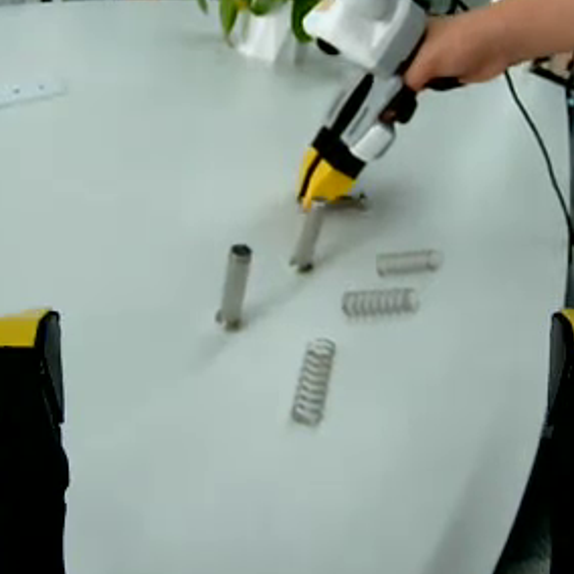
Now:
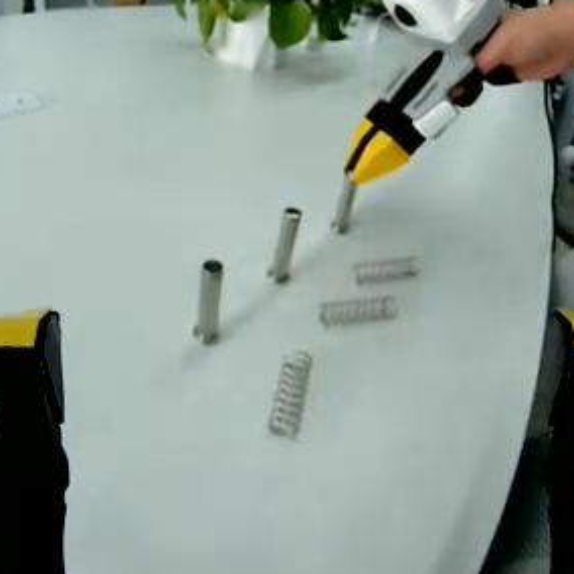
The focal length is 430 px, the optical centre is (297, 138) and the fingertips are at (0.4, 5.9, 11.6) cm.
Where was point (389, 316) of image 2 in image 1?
[410, 308]
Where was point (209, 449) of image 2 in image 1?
[229, 437]
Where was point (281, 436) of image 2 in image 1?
[303, 424]
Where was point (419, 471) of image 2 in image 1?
[437, 463]
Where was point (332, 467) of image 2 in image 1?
[352, 457]
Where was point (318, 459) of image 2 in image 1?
[336, 449]
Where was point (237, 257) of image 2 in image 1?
[259, 245]
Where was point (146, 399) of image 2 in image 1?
[165, 385]
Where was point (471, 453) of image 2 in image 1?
[477, 448]
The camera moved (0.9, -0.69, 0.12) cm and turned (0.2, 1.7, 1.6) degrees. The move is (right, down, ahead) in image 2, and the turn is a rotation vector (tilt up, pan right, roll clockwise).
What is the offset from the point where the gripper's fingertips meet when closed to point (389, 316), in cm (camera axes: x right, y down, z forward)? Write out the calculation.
Match in image 1: (410, 308)
Lens distortion: too large to triangulate
Depth ≈ 28.0 cm
Right of the camera ≈ 6.4 cm
Down from the camera ≈ 12.6 cm
Offset = (right, down, depth) − fingertips = (6.4, 12.6, 28.0) − (0.4, 5.9, 11.6) = (6.0, 6.7, 16.4) cm
Between the fingers? no
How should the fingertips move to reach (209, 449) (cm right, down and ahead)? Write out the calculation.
Match in image 1: (229, 437)
Lens distortion: too large to triangulate
Depth ≈ 16.5 cm
Right of the camera ≈ -4.3 cm
Down from the camera ≈ 15.1 cm
Offset = (right, down, depth) − fingertips = (-4.3, 15.1, 16.5) − (0.4, 5.9, 11.6) = (-4.7, 9.2, 4.9) cm
Between the fingers? no
